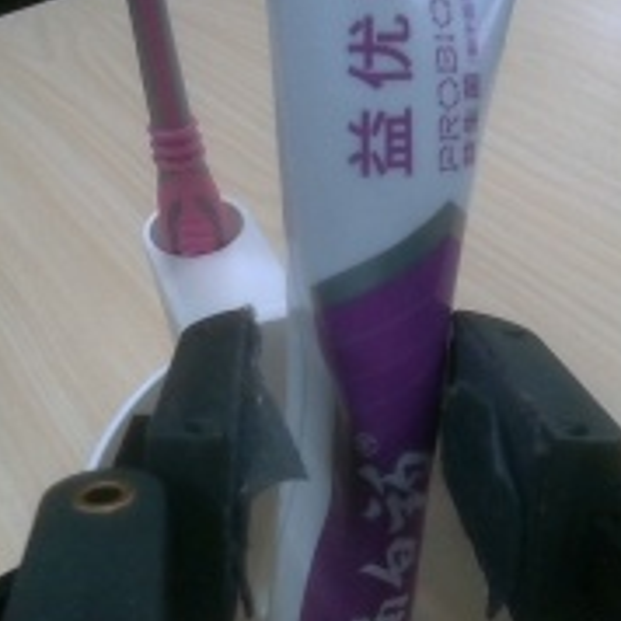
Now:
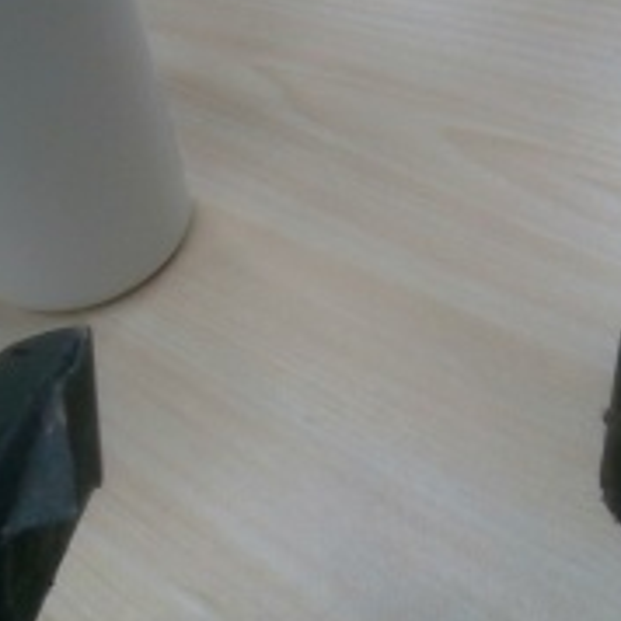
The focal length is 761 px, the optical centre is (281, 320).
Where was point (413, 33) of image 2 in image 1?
out of view
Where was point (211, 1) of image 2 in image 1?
[517, 300]
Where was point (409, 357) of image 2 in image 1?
out of view
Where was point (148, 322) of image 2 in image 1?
out of view
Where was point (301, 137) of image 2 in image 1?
out of view
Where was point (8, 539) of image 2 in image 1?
on the gripper
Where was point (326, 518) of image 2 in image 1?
out of view
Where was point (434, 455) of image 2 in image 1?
out of view
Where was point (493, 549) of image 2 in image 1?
out of view
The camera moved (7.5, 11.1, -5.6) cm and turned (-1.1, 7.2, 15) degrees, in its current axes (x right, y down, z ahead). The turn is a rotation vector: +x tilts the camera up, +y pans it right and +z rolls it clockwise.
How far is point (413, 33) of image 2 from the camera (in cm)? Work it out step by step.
Same point in image 1: out of view, so can't triangulate
Depth ≈ 28.9 cm
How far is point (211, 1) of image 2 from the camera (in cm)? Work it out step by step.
Same point in image 1: (517, 300)
Lens distortion: small
With the camera's turn undone = (517, 300) rotated by (1.1, -7.2, -15) degrees = (402, 240)
Shift in y = 240 − 1 = 239 px
Pixels from centre = 240 − 320 = -80 px
Depth = (focal length × move down − pixels from centre × move ahead) / shift = (761 × 11.1 − (-80) × (-5.6)) / 239 = (8447.1 − 448) / 239 = 7999.1 / 239 = 33.5 cm
